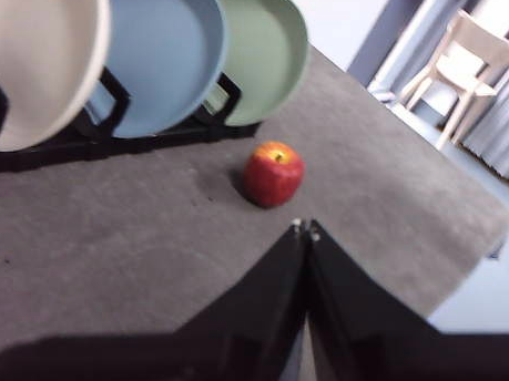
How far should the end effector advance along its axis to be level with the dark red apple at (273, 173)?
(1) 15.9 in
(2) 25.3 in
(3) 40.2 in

(1)

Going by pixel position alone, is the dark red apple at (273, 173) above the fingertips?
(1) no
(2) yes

(2)

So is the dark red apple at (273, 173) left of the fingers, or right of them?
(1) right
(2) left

(2)

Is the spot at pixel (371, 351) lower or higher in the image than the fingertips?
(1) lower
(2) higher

(1)

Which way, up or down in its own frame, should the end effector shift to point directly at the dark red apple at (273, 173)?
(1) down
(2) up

(1)

